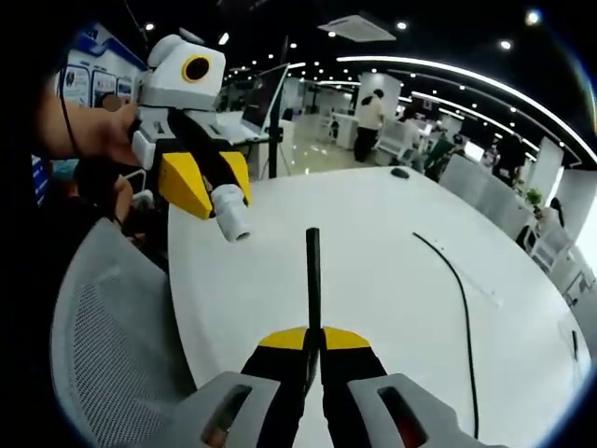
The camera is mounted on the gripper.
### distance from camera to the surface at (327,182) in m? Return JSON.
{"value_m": 0.67}

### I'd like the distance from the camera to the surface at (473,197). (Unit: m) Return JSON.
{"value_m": 0.78}

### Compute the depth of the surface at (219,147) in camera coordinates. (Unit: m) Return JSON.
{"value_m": 0.13}

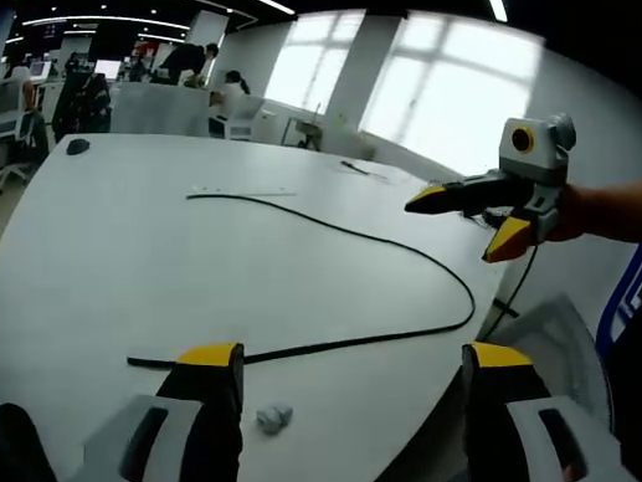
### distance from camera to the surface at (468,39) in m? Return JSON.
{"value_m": 1.83}

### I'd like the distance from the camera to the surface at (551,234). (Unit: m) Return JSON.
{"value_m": 0.21}

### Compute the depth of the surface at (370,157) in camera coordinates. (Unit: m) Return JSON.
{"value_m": 2.94}

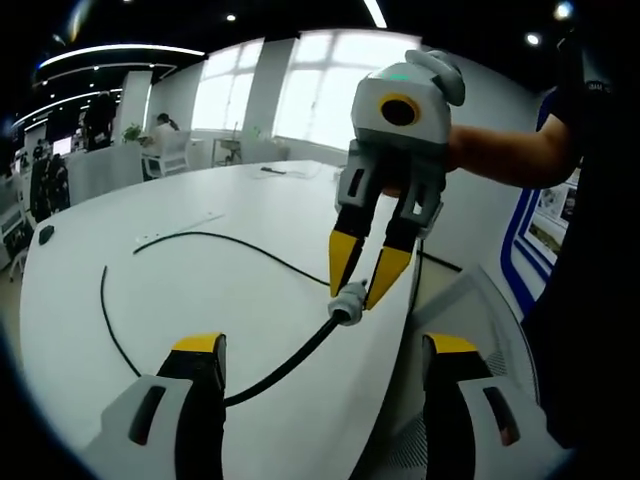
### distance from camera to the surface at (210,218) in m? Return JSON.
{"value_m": 0.57}

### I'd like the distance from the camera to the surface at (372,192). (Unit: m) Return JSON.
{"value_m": 0.16}

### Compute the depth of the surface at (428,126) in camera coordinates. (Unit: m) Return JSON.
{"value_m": 0.12}

